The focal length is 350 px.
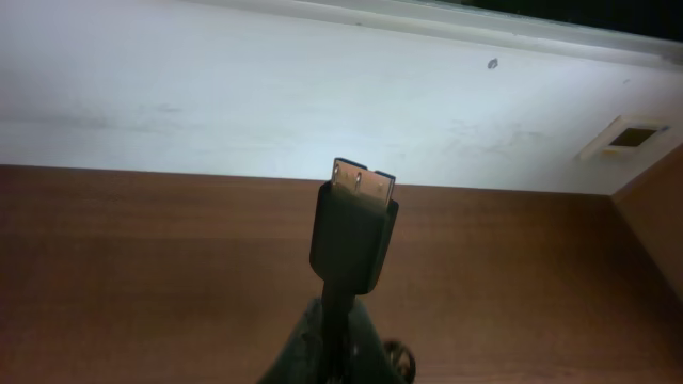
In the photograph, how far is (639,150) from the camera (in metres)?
0.79

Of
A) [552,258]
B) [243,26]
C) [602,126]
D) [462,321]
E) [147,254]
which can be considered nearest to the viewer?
[243,26]

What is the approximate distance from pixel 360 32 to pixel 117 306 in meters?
0.56

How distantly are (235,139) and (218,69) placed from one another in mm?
151

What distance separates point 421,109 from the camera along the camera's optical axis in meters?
0.64

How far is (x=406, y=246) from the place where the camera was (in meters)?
0.72

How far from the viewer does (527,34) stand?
0.54 metres

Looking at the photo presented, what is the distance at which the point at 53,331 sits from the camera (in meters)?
0.51

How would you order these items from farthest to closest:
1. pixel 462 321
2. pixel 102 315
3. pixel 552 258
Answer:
pixel 552 258
pixel 462 321
pixel 102 315

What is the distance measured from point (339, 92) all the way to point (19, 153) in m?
0.60

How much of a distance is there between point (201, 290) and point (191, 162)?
261mm

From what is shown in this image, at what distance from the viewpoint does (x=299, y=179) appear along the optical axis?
0.77 meters

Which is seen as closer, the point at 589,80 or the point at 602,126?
the point at 589,80

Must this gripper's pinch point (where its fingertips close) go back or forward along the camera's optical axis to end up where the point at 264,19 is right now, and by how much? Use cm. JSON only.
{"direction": "forward", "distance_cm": 38.0}

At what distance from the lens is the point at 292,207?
0.72 metres

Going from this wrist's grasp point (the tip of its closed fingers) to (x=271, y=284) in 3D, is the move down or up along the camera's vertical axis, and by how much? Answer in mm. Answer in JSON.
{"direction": "down", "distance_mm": 130}

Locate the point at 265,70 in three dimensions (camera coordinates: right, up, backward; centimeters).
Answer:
(-12.1, 19.1, -54.1)

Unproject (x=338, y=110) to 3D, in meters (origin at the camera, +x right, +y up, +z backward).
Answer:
(-0.006, 0.147, -0.620)

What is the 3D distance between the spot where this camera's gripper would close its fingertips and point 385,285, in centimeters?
59.0

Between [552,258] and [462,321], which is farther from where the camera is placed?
[552,258]

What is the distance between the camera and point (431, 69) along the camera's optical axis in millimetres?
567

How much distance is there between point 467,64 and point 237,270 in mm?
529

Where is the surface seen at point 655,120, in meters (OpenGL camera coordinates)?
(0.652, 0.152, -0.713)

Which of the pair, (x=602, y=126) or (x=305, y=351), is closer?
(x=305, y=351)

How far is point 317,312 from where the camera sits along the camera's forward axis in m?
0.08

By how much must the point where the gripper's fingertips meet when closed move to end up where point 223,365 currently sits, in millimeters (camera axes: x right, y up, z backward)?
(-181, -231, -432)

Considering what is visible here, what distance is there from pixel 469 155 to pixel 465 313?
330 millimetres
